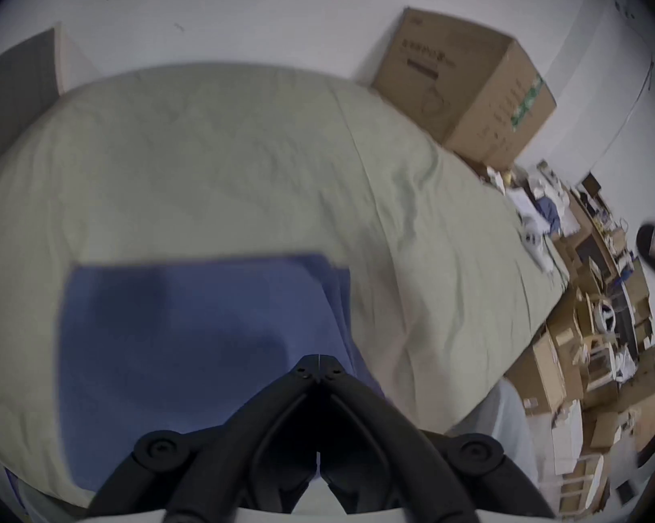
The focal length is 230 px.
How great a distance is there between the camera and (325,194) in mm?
276

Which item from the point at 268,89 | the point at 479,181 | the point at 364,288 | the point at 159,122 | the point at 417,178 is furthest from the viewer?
the point at 479,181

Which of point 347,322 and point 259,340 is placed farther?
point 347,322

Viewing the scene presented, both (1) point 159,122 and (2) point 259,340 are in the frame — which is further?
(1) point 159,122

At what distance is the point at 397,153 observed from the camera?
429 millimetres

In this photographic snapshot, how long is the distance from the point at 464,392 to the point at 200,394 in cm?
25.1

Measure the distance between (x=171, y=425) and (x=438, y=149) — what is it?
77.7 cm

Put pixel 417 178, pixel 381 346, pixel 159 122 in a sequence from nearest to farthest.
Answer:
1. pixel 381 346
2. pixel 159 122
3. pixel 417 178

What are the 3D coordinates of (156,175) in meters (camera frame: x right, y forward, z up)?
(-0.201, 0.208, 0.101)

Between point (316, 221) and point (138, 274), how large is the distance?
183 mm

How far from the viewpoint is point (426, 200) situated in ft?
1.176

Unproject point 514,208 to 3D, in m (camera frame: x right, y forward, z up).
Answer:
(0.640, 0.600, 0.176)

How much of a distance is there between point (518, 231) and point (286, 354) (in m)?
0.681

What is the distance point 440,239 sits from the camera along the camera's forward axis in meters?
0.309

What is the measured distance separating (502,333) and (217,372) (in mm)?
353

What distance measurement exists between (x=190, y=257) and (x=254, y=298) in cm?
7.1

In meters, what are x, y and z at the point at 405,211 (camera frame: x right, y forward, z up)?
(0.113, 0.314, 0.072)

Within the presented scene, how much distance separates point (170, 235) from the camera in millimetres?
179

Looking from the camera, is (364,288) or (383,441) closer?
(383,441)

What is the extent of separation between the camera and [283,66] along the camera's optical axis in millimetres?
659

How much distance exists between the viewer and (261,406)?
0.065m

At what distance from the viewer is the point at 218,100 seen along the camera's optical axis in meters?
0.348

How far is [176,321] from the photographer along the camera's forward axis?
0.140 m
